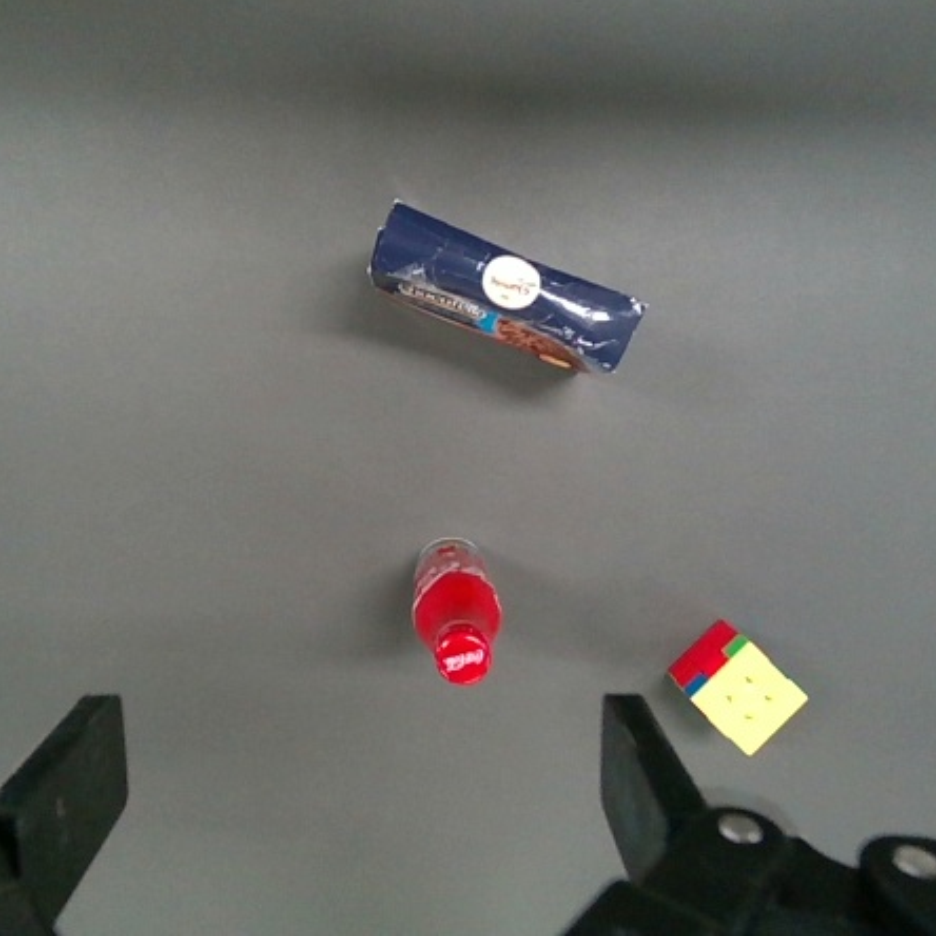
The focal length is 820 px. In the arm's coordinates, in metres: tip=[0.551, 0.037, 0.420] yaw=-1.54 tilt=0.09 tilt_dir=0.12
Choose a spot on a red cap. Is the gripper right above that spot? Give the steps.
Red cap: pixel (460, 650)
Spot straight below the gripper: (401, 481)
Error right in the image ≈ 0.031 m
Error up in the image ≈ -0.067 m
Image right, in the arm's axes = (cos(yaw), sin(yaw)) = (cos(-1.54), sin(-1.54)) = (0.031, -1.000)
Image up, in the arm's axes = (-sin(yaw), cos(yaw)) = (1.000, 0.031)
Move = error right × image right + error up × image up = 0.031 × (0.031, -1.000) + (-0.067) × (1.000, 0.031) = (-0.066, -0.033) m
Target = tip + move = (0.551, 0.037) + (-0.066, -0.033) = (0.485, 0.004) m
Length of the move = √((-0.066)² + (-0.033)²) = 0.074 m
Lined up (within 0.02 m)? 0.074 ≥ 0.02, so no
